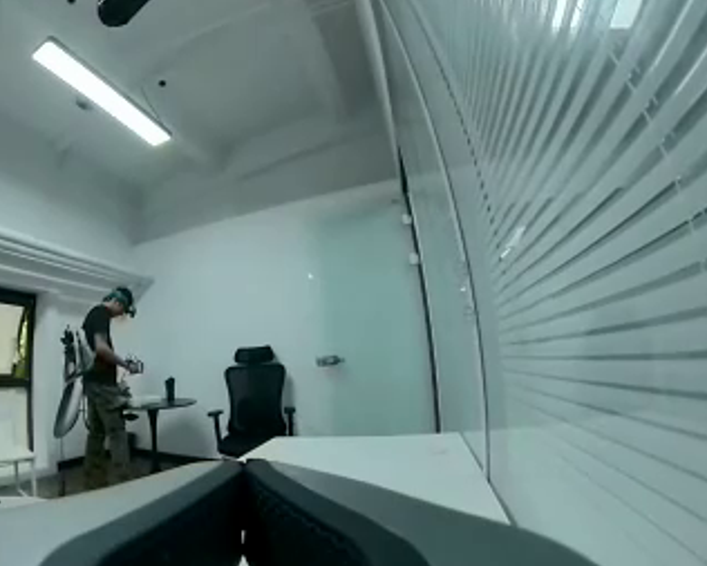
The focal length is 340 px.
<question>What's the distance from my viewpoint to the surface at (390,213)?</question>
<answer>approx. 3106 millimeters</answer>
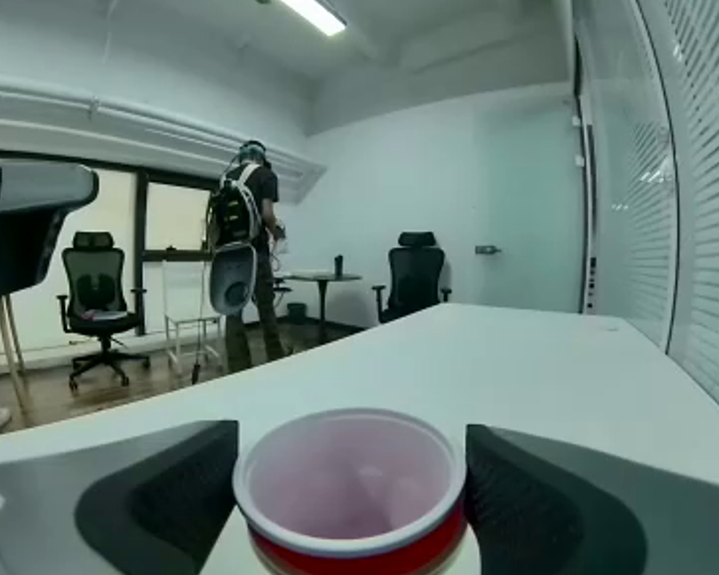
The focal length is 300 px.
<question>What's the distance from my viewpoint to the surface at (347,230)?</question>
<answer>approx. 3595 millimeters</answer>
